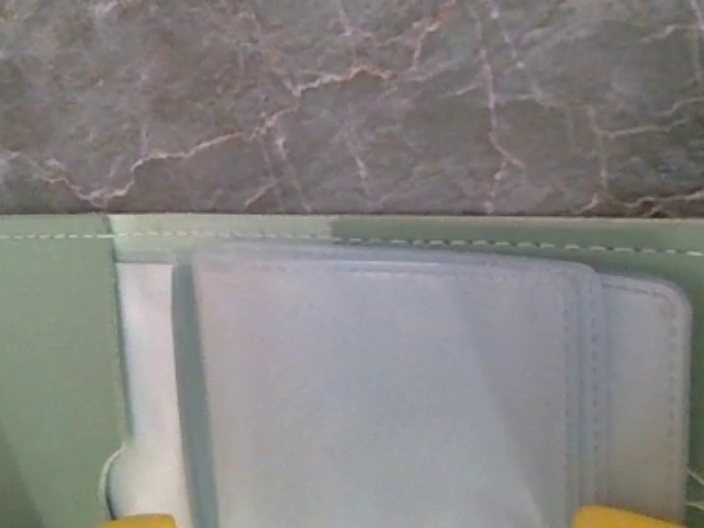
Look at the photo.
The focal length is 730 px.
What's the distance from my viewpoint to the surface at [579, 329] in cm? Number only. 9.1
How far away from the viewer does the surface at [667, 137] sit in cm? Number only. 8.7
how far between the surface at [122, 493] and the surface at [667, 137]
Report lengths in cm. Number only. 10.9
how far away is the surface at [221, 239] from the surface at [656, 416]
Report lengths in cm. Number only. 6.9
